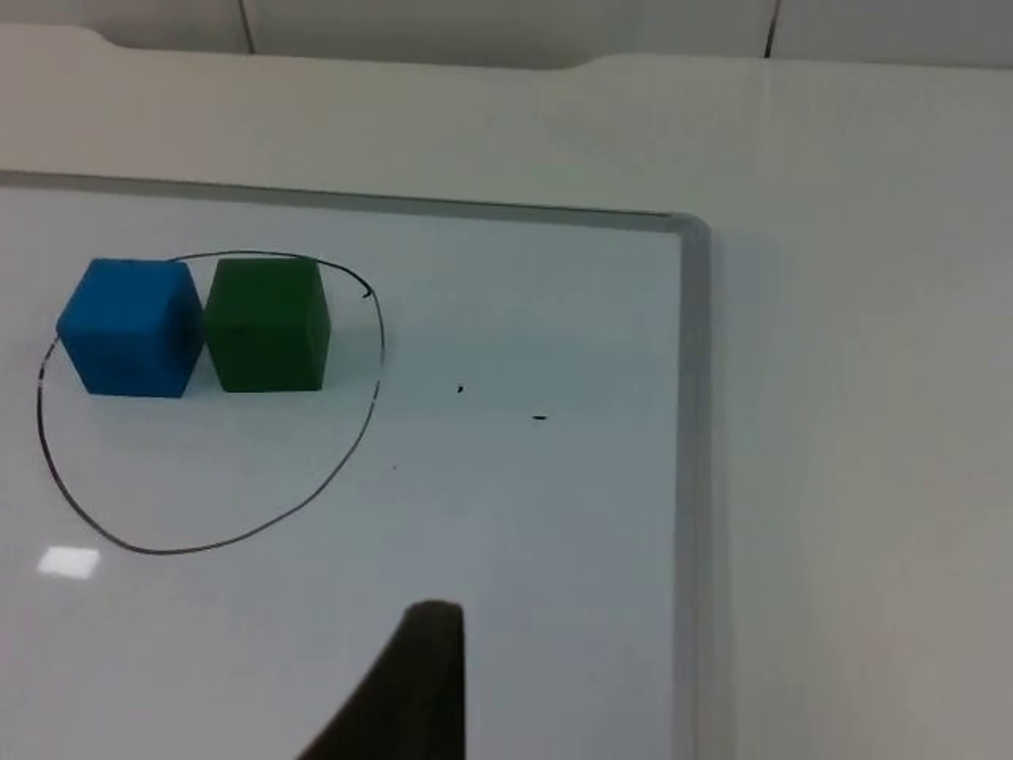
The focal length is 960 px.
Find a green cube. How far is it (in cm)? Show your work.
Location: (265, 312)
Opposite edges: (267, 258), (267, 391)
Span in the image = 391 - 258 = 133 px
Real span ≈ 6.6 cm
Depth = focal length × real span / span in the image = 960 × 6.6 / 133 = 47.6 cm
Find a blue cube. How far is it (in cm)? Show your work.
Location: (128, 328)
Opposite edges: (129, 260), (129, 395)
Span in the image = 395 - 260 = 135 px
Real span ≈ 6.7 cm
Depth = focal length × real span / span in the image = 960 × 6.7 / 135 = 47.6 cm
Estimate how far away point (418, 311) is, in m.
0.53
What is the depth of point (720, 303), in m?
0.53
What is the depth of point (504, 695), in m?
0.39
